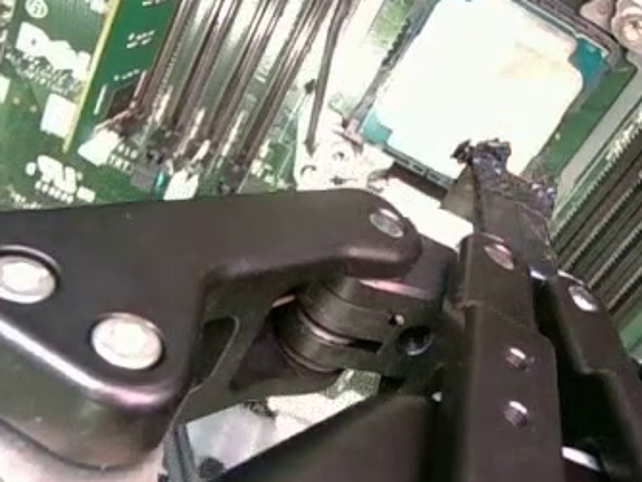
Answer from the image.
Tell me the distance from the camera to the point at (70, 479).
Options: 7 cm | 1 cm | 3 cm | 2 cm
7 cm
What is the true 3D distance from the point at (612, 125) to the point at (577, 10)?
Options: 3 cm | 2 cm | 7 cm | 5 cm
3 cm
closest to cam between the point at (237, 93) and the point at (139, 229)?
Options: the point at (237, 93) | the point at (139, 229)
the point at (139, 229)
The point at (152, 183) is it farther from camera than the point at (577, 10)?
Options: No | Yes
Yes
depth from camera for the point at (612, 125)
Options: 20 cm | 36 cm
20 cm
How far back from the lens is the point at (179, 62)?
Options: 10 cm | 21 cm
21 cm
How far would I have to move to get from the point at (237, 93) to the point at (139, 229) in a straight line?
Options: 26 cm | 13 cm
13 cm
